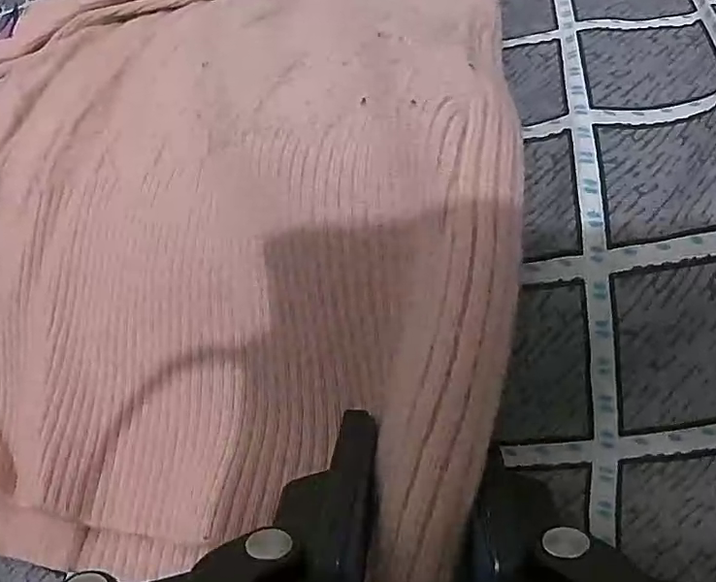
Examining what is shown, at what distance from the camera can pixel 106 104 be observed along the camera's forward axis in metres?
0.208

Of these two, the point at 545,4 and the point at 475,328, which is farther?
the point at 545,4

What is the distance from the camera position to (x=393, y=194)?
11.9cm

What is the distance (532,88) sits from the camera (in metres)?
0.142

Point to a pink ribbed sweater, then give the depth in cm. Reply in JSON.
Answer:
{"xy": [211, 201], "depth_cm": 14.9}

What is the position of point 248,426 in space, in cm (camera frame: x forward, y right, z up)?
(12.1, -2.3, -2.8)

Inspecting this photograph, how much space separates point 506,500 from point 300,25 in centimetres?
17.2

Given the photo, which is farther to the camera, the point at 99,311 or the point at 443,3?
the point at 443,3

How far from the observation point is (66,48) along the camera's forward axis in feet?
0.927

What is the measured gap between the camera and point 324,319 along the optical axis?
120 millimetres

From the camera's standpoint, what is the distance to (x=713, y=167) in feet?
0.360

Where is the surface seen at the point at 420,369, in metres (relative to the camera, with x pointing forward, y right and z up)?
(0.097, 0.010, -0.013)

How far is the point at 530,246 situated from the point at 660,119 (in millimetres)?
46

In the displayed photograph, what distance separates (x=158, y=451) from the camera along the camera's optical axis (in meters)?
0.129

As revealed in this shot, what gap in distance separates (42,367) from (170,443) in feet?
0.175

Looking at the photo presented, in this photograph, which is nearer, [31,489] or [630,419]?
[630,419]

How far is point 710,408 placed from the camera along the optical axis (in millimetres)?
92

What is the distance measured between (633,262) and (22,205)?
19.2 cm
